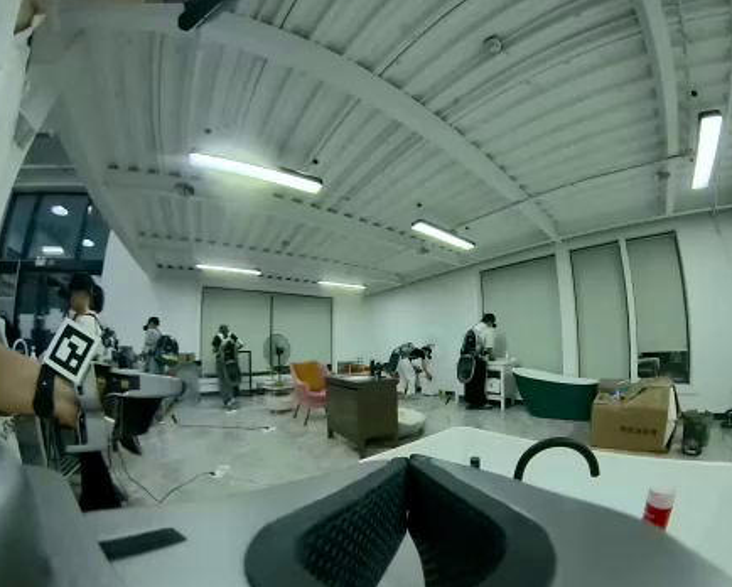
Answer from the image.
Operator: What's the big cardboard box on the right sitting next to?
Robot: It's next to the green bathtub.
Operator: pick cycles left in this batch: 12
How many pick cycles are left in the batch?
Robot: There are 12 pick cycles left.
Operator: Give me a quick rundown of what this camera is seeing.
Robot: It's a large indoor room with a ribbed white ceiling, strip lights and window blinds, where several people are standing or bending at work. Furniture and boxes are spread around the floor. The dark gripper fingers are at the bottom of the view, in front of a white surface.
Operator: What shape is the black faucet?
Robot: It's a curved arch, like an upside-down U.
Operator: In terms of distance from the camera, does the black curved faucet @ (557, 441) exceed the cardboard box @ (631, 415)?
Robot: No
